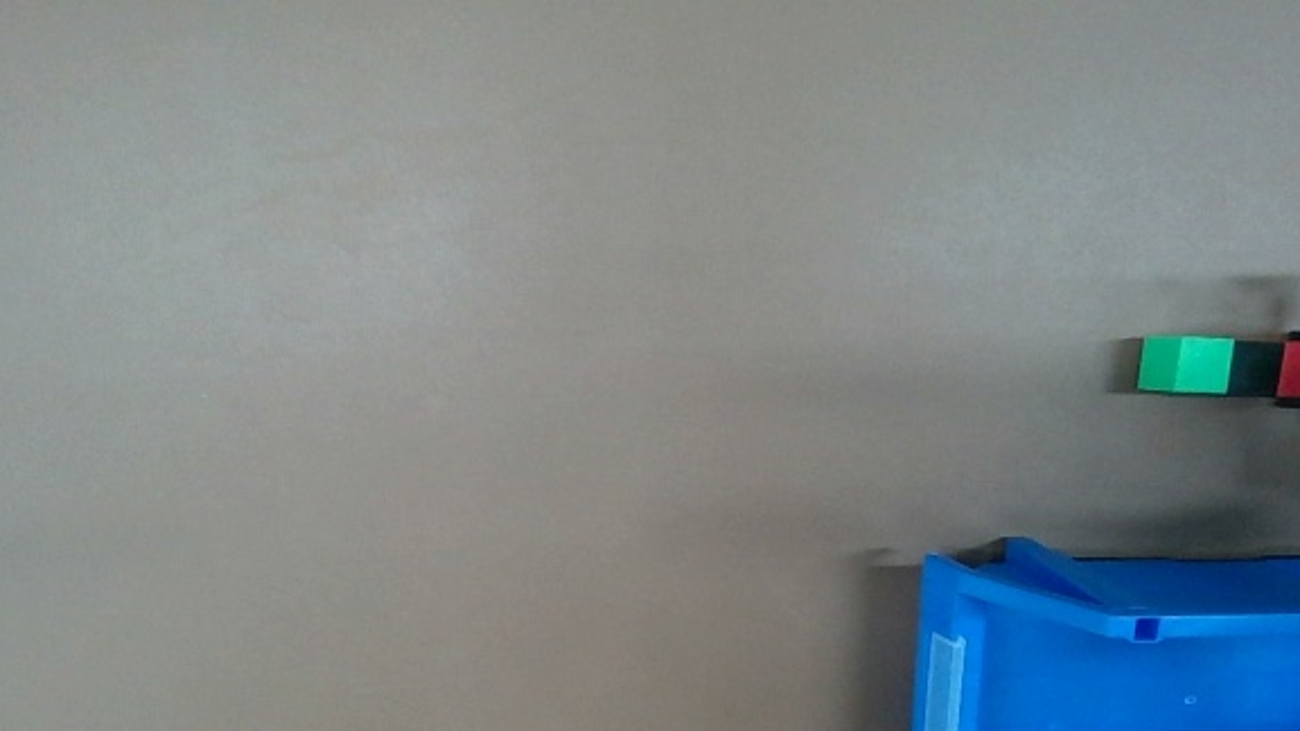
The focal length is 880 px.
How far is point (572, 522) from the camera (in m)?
0.611
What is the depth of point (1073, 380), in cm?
58.4
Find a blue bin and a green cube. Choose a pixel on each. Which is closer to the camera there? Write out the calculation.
Blue bin: at (1109, 729), depth ≈ 62.6 cm
Green cube: at (1179, 366), depth ≈ 54.8 cm
Depths: 54.8 < 62.6
Closer to the camera: green cube
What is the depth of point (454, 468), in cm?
60.6
